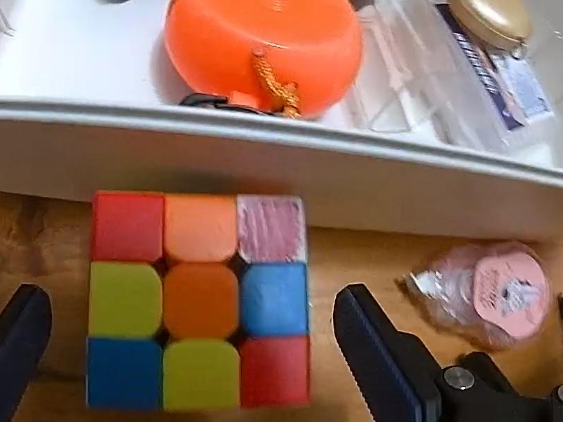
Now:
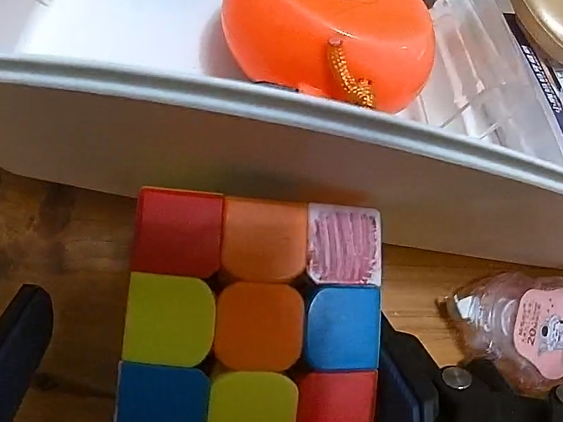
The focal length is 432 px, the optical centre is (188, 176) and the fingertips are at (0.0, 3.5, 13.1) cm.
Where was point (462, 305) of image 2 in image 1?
[419, 280]
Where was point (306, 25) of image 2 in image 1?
[235, 40]
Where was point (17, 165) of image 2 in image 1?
out of view
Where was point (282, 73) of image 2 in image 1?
[217, 84]
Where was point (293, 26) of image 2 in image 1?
[223, 42]
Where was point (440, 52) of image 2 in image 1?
[376, 45]
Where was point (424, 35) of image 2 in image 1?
[350, 36]
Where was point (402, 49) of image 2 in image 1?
[327, 52]
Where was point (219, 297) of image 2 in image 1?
[165, 278]
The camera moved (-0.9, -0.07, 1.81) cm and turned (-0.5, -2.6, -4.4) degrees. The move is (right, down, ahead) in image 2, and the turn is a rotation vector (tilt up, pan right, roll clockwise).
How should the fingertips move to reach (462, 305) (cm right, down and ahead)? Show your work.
Match in image 1: (419, 280)
Lens distortion: too large to triangulate
Depth by eye ≈ 12.7 cm
Right of the camera ≈ 9.8 cm
Down from the camera ≈ 4.6 cm
Offset = (right, down, depth) − fingertips = (9.8, 4.6, 12.7) − (0.0, 3.5, 13.1) = (9.8, 1.1, -0.4) cm
Between the fingers? no
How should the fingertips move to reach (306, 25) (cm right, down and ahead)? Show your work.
Match in image 1: (235, 40)
Lens distortion: too large to triangulate
Depth by eye ≈ 11.3 cm
Right of the camera ≈ 3.3 cm
Down from the camera ≈ -4.2 cm
Offset = (right, down, depth) − fingertips = (3.3, -4.2, 11.3) − (0.0, 3.5, 13.1) = (3.3, -7.7, -1.8) cm
Between the fingers? no
